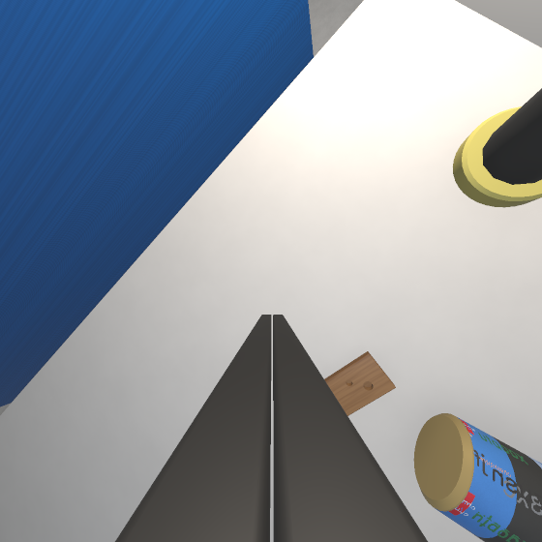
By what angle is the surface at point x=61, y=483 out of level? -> 0°.
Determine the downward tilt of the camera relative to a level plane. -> 73°.
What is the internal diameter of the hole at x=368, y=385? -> 1.0 centimetres.
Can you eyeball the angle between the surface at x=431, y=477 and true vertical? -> 0°.
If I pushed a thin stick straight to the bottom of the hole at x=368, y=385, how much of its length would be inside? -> 0.7 centimetres.
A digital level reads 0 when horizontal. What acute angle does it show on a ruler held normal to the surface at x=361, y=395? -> 90°.
